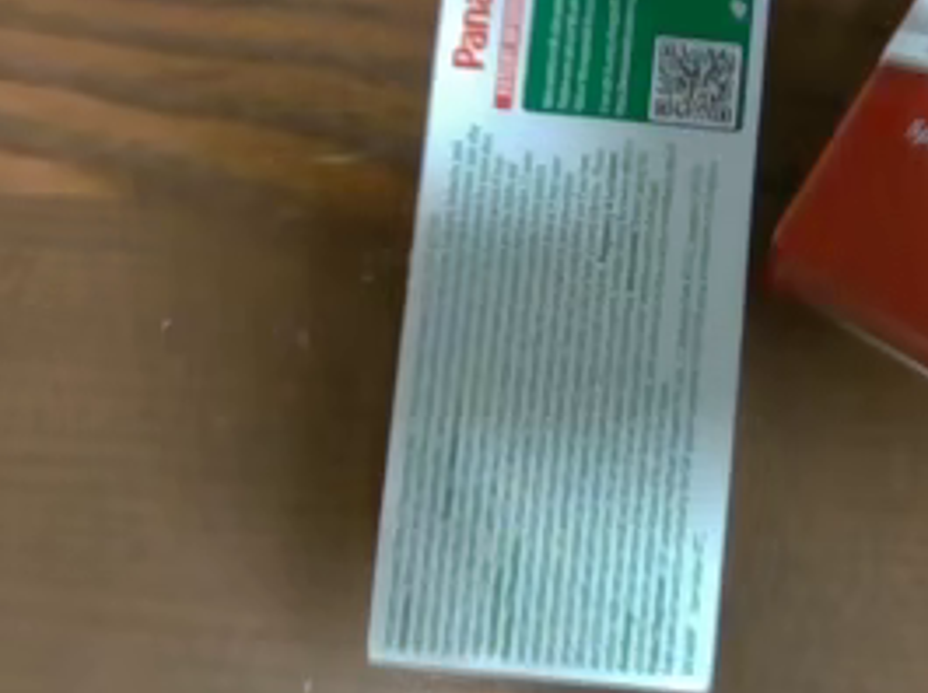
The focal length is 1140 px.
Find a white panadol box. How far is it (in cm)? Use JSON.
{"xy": [551, 537], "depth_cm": 16.6}
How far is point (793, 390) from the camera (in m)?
0.193
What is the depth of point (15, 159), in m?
0.196
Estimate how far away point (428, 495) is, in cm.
16.7
